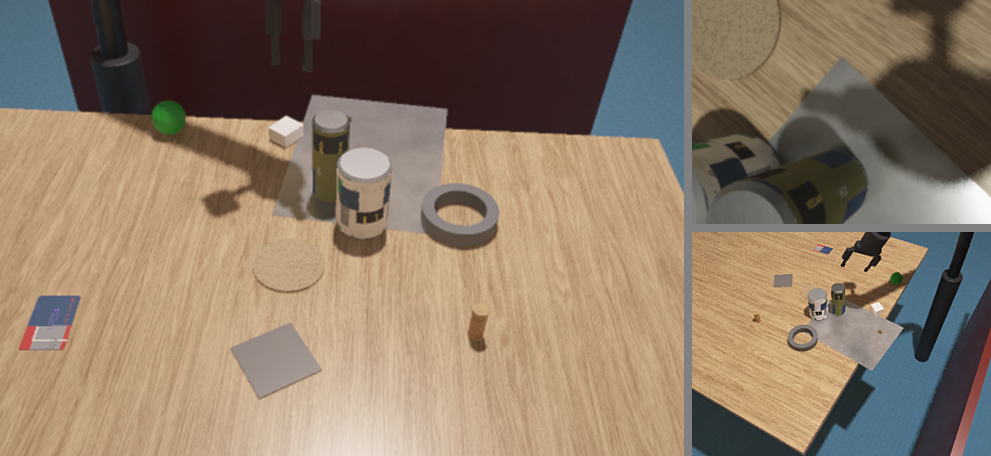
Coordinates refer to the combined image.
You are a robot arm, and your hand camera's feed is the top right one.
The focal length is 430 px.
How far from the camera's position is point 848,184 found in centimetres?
28.1

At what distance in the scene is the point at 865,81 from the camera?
0.321 metres

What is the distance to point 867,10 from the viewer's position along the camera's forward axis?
0.319m

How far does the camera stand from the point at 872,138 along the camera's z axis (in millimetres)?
321

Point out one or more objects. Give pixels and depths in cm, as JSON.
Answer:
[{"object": "can", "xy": [783, 215], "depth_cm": 19.9}, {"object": "coaster", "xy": [731, 22], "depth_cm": 35.3}]
